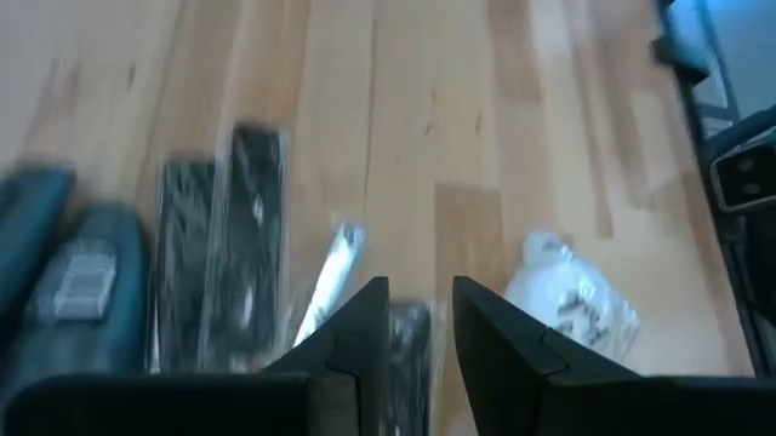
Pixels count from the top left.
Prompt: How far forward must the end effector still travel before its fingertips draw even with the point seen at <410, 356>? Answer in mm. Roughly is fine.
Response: About 73 mm along the axis.

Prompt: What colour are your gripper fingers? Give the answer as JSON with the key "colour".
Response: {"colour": "black"}

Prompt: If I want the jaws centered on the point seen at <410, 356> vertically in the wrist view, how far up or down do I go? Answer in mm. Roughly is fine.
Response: About 82 mm down.

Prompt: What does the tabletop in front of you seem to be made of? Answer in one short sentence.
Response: It seems to be made of wood.

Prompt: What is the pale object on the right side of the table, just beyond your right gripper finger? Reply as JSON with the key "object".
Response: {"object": "white bundle that looks like a plastic bag, with dark markings"}

